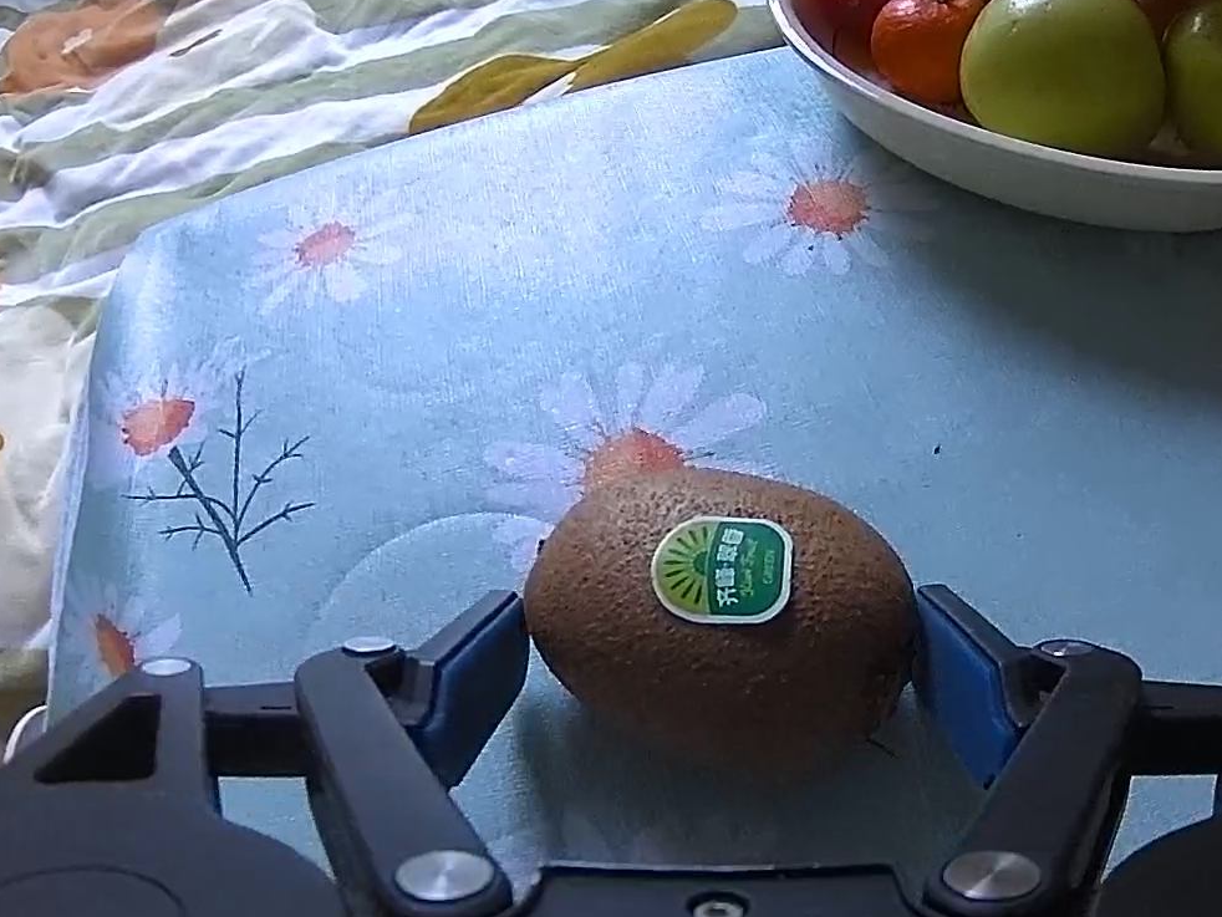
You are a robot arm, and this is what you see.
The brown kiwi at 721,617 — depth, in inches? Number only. 4.9
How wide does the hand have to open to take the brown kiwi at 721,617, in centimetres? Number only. 5.8
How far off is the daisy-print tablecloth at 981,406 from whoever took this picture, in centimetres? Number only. 19.4
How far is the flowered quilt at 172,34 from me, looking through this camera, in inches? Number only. 32.1
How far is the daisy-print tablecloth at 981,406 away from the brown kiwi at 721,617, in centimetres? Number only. 9.4
